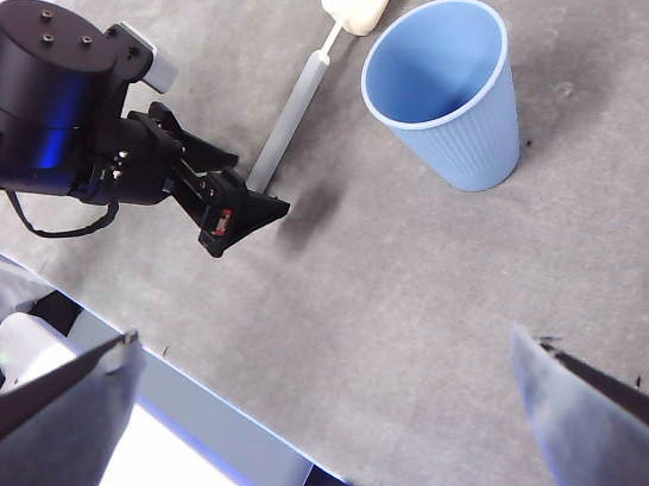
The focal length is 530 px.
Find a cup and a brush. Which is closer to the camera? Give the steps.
Cup: at (442, 90), depth: about 36.4 cm
Brush: at (294, 112), depth: about 47.1 cm
Compare the depths: 36.4 < 47.1
Closer: cup
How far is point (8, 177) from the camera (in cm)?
31.1
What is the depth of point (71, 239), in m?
0.565
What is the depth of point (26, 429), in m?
0.084
